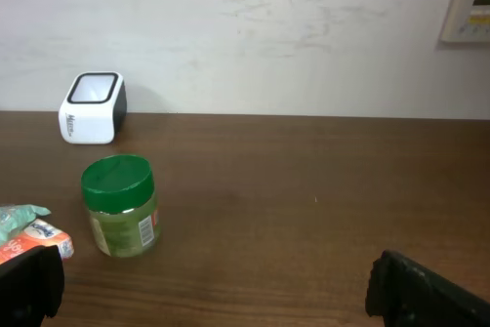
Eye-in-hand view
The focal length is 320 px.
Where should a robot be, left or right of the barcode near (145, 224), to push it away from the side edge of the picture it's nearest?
Left
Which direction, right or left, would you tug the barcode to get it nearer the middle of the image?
Right
